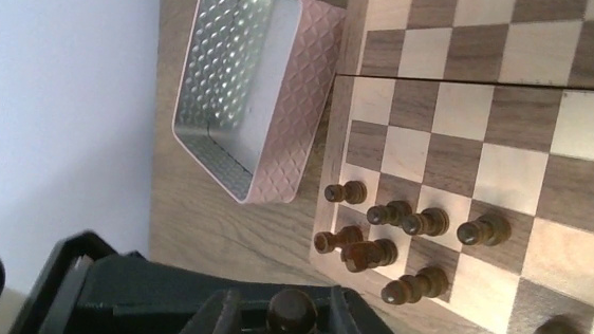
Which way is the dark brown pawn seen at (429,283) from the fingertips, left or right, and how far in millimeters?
78 to the right
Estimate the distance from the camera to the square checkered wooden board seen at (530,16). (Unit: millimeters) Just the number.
192
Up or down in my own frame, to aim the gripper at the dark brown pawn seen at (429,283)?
down
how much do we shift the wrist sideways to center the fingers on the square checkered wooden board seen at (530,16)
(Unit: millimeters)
115 to the right
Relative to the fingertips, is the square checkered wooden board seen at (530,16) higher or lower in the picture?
higher
